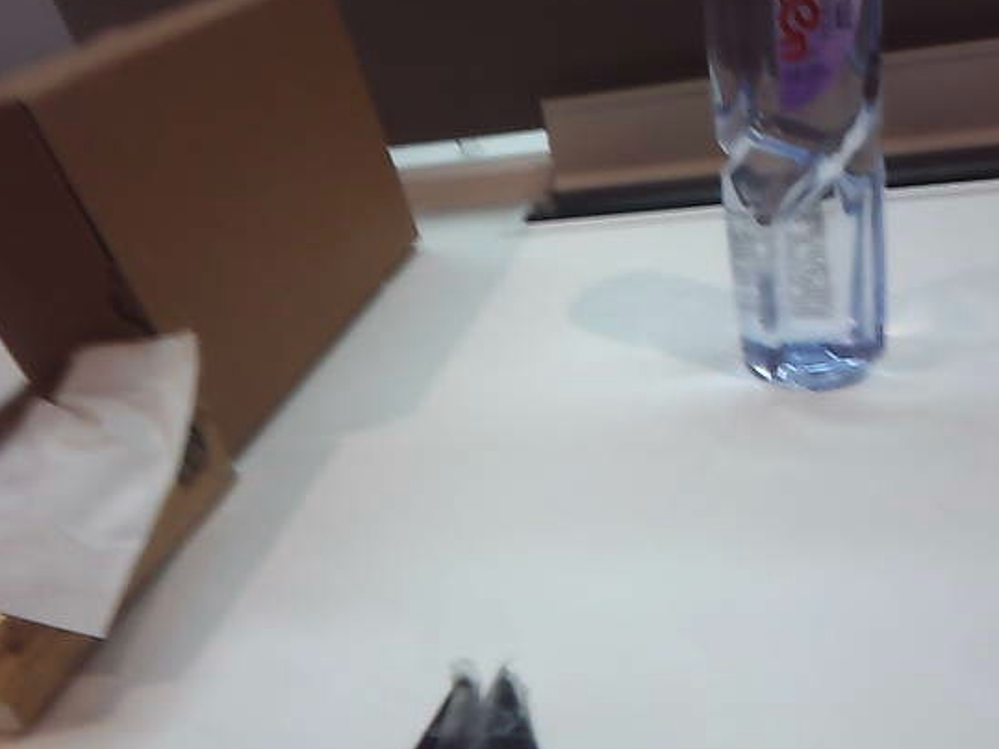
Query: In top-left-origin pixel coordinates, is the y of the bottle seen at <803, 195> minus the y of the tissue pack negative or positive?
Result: negative
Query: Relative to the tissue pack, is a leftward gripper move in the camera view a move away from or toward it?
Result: toward
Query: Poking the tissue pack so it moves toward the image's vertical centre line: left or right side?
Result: left
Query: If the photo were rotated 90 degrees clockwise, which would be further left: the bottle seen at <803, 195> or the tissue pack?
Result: the tissue pack
